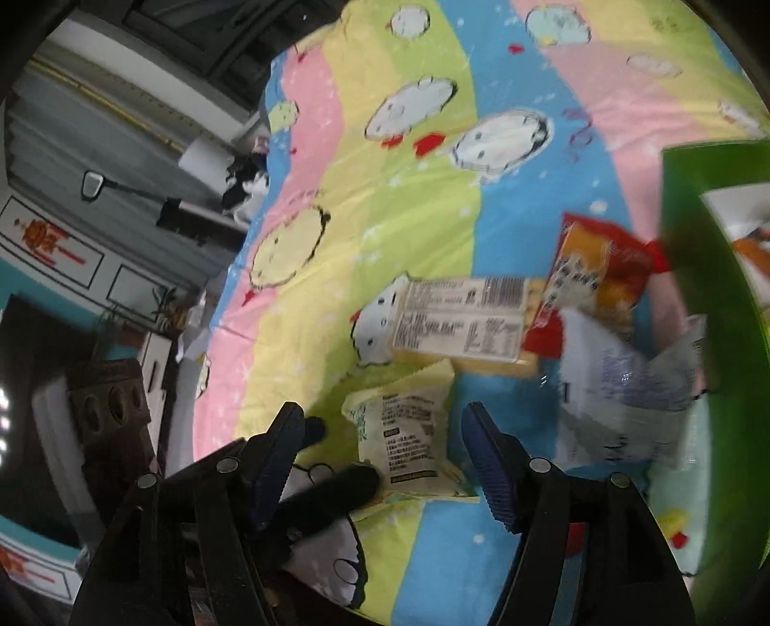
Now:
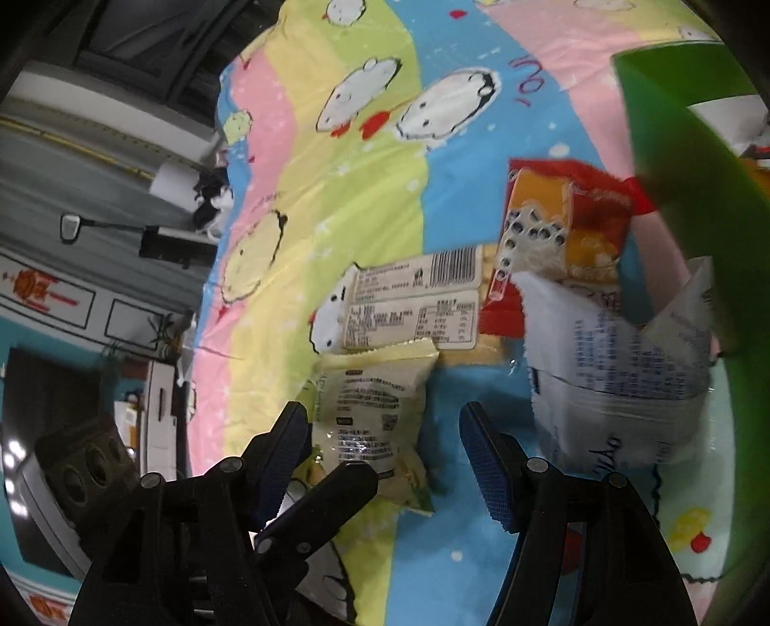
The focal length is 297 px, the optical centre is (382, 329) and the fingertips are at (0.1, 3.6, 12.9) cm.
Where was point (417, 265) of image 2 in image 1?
[470, 285]
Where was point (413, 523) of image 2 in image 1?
[439, 510]
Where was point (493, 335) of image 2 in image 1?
[533, 353]
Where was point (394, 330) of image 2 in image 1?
[445, 339]
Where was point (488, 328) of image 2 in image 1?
[530, 347]
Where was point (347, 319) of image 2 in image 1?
[398, 323]
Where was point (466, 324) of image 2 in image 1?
[511, 341]
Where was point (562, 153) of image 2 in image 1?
[601, 210]
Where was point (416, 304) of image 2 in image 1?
[467, 319]
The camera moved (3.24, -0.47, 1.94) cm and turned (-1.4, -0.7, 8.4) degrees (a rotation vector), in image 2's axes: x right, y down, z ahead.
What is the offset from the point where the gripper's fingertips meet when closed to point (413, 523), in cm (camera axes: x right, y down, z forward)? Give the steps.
Match in image 1: (439, 510)
Lens distortion: too large to triangulate
Depth by eye ≈ 12.2 cm
Right of the camera ≈ 1.5 cm
Down from the camera ≈ 9.4 cm
Offset = (right, down, depth) − fingertips = (1.5, 9.4, 12.2) − (0.1, 3.6, 12.9) = (1.4, 5.8, -0.7) cm
Between the fingers? no
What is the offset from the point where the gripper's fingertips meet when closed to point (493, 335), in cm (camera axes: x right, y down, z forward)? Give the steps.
Match in image 1: (533, 353)
Lens distortion: too large to triangulate
Depth by eye ≈ 11.5 cm
Right of the camera ≈ 4.5 cm
Down from the camera ≈ 0.3 cm
Offset = (right, down, depth) − fingertips = (4.5, 0.3, 11.5) − (0.1, 3.6, 12.9) = (4.4, -3.3, -1.4) cm
Between the fingers? no
